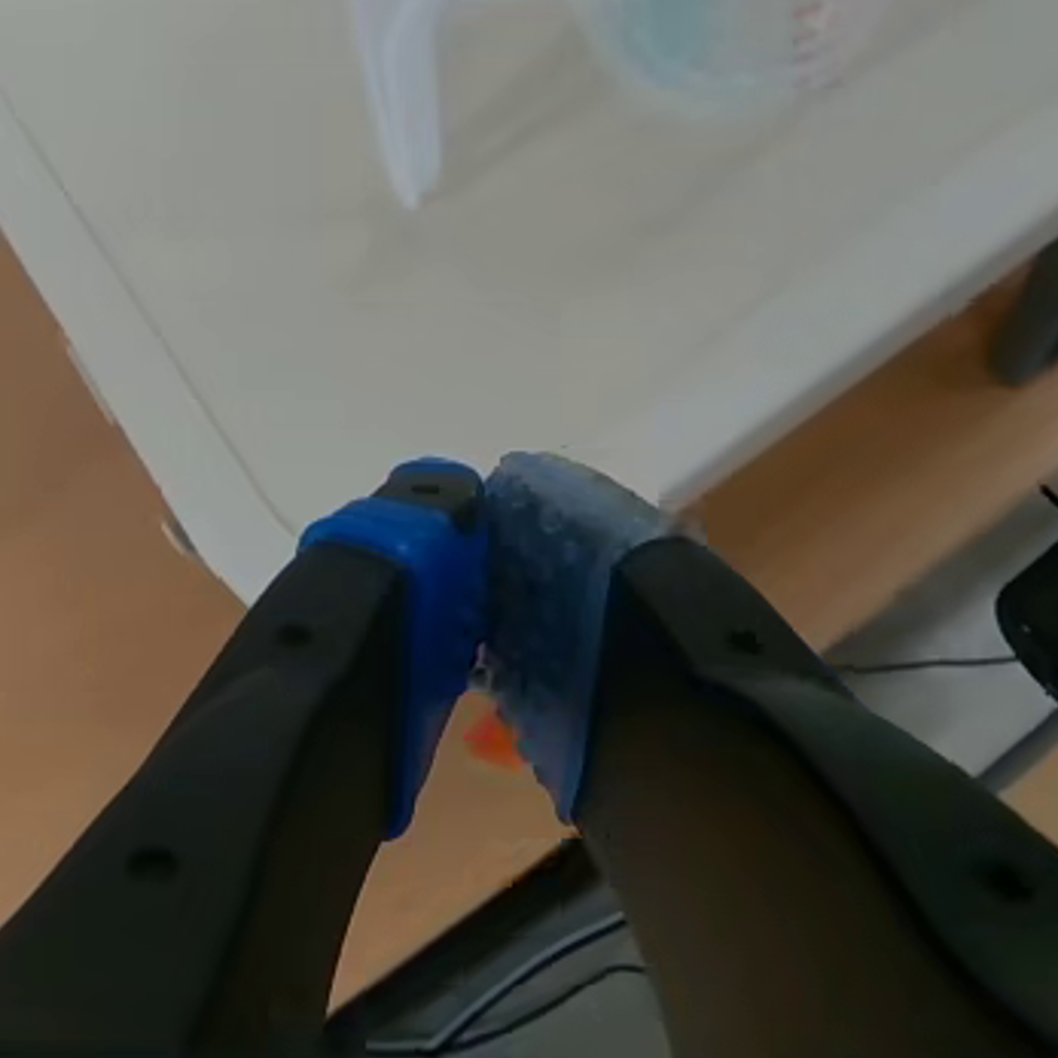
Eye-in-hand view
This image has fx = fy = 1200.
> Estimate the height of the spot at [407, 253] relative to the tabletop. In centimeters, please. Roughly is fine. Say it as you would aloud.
twenty-two centimetres
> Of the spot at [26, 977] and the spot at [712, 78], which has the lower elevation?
the spot at [712, 78]
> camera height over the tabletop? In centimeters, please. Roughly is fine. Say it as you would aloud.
forty-nine centimetres
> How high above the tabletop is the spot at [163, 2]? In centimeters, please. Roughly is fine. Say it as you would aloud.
twenty-three centimetres
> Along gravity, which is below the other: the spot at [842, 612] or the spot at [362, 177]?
the spot at [842, 612]
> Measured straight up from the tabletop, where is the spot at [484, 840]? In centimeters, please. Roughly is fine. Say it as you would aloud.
zero centimetres
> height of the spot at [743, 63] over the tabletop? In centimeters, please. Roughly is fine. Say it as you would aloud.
twenty-three centimetres
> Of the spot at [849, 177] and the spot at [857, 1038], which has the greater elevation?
the spot at [857, 1038]
